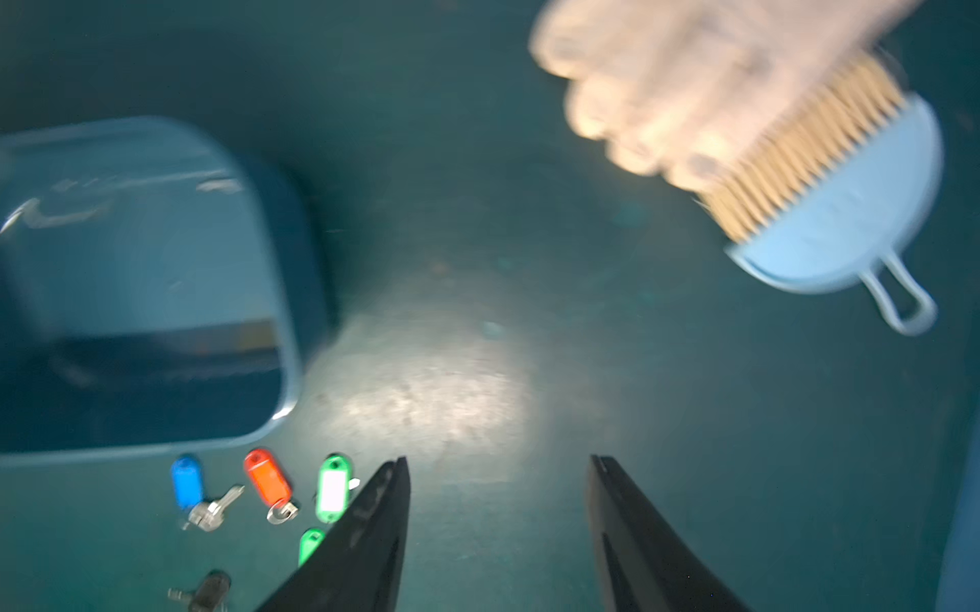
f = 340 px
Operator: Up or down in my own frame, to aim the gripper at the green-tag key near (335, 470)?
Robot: Down
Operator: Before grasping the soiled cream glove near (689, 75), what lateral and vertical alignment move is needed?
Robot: Right: 10.6 centimeters and up: 10.5 centimeters
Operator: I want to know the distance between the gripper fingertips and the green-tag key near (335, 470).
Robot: 23.3 centimeters
